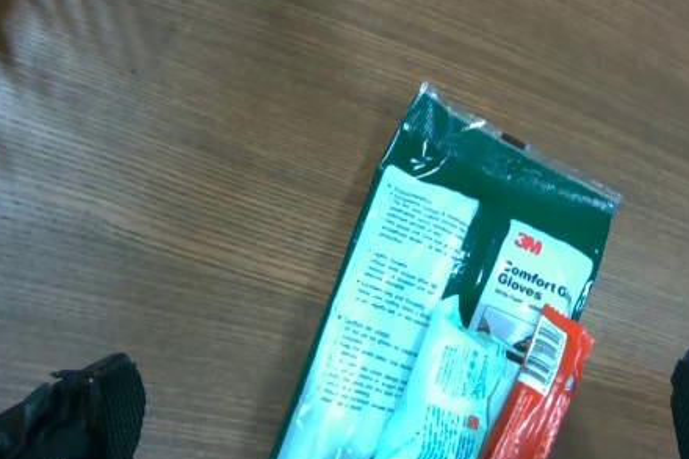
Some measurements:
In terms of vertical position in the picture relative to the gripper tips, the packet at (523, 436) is further down.
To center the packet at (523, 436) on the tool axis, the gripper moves 5.0 centimeters to the right and 11.4 centimeters down.
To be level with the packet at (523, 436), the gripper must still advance 8.0 centimeters.
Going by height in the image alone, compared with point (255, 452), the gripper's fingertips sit higher.
